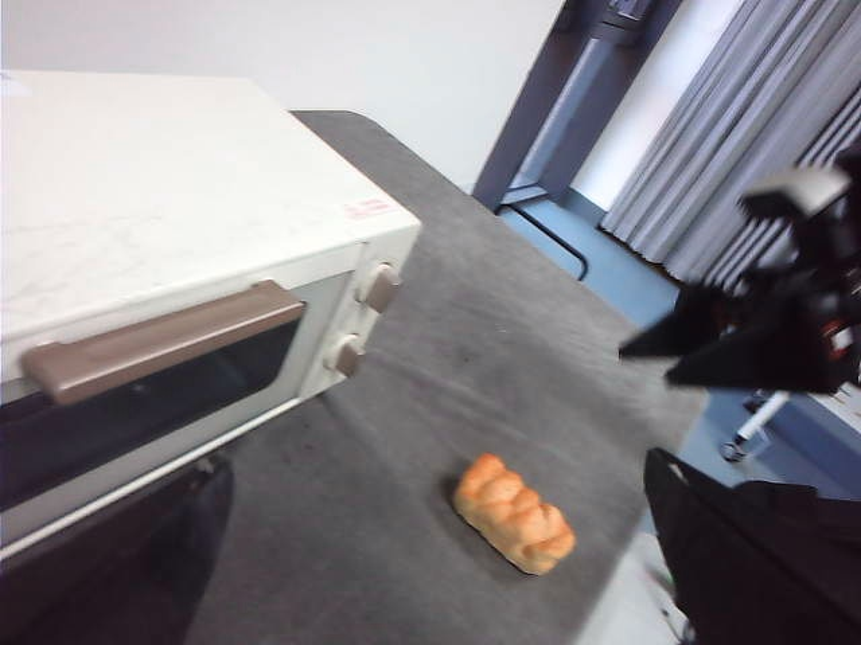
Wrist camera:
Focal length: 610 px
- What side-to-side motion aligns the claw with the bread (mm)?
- 60 millimetres right
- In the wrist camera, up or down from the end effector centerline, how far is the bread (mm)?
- 256 millimetres down
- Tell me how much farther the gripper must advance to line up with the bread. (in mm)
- 315 millimetres
